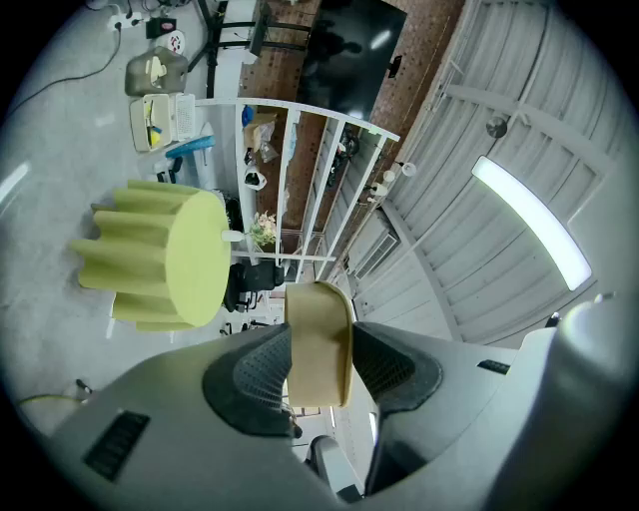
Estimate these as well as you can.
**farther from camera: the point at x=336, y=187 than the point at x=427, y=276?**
Yes.

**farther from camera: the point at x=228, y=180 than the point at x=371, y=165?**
Yes.

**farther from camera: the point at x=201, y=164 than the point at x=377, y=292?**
No.

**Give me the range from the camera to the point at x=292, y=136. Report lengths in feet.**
3.9 feet.

